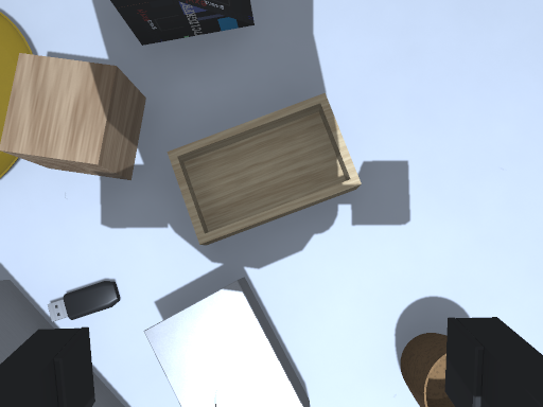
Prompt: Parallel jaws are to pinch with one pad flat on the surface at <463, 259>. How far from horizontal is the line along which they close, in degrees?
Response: 90 deg

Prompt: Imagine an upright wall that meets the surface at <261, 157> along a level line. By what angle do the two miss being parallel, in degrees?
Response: 90 deg

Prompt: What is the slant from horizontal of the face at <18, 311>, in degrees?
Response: 90 deg

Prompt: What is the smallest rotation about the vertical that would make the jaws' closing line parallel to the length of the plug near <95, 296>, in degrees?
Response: 17 deg

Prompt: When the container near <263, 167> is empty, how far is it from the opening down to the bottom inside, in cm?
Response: 1.9 cm

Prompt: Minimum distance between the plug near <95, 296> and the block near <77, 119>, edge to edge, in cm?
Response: 6.9 cm

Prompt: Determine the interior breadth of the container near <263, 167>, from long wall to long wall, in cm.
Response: 5.3 cm

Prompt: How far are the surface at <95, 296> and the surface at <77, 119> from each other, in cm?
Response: 11.6 cm

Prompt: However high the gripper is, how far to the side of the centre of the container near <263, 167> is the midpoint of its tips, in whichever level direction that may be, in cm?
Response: 8.6 cm

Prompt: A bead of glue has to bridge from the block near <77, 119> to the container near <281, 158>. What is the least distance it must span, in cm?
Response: 2.8 cm

